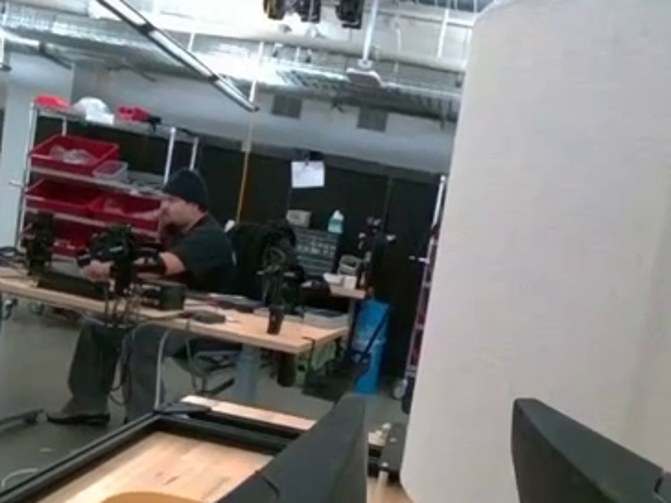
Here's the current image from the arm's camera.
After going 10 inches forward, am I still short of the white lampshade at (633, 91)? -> no
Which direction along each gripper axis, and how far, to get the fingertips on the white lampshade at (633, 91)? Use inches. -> right 3.3; up 2.5; forward 6.1
